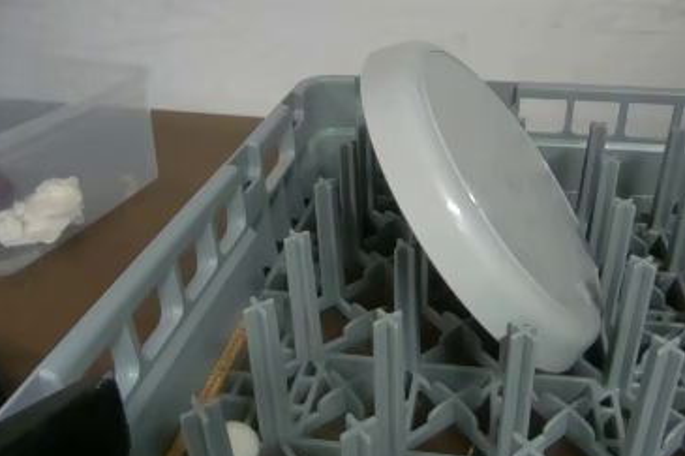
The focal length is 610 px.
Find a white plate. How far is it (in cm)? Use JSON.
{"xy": [471, 179], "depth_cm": 24.8}
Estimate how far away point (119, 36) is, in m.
0.66
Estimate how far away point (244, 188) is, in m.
0.35
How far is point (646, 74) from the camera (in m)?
0.57
